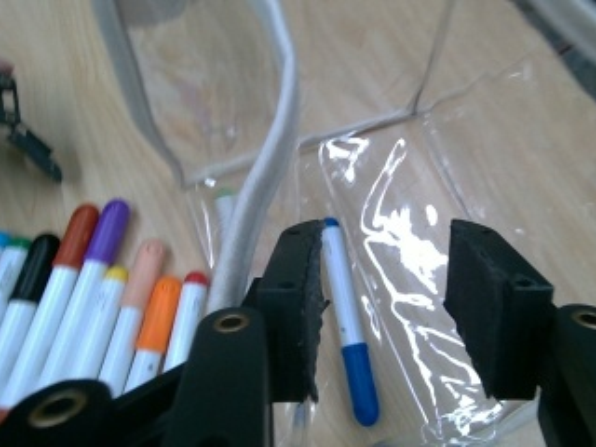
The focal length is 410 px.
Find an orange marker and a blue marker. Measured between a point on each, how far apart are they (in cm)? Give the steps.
Orange marker: at (164, 302), depth ~ 25.0 cm
Blue marker: at (336, 263), depth ~ 27.2 cm
Gap across the image ~ 10.8 cm
Depth gap = 27.2 - 25.0 = 2.2 cm
Straight-line distance = sqrt(gap across the image**2 + depth gap**2) = sqrt(10.8**2 + 2.2**2) = 11.0 cm
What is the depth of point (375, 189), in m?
0.317
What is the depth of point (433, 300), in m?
0.284
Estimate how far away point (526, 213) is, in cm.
32.3
